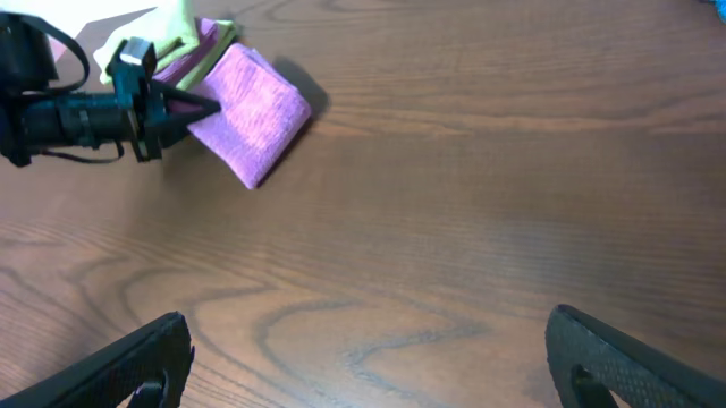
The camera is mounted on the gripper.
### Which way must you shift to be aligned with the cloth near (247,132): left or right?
To bring the tool in line with the cloth near (247,132), nudge it left.

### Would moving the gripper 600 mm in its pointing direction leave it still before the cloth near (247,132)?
no

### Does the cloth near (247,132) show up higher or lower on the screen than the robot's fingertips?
In the frame, the cloth near (247,132) appears higher than the robot's fingertips.

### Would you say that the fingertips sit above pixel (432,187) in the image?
No.

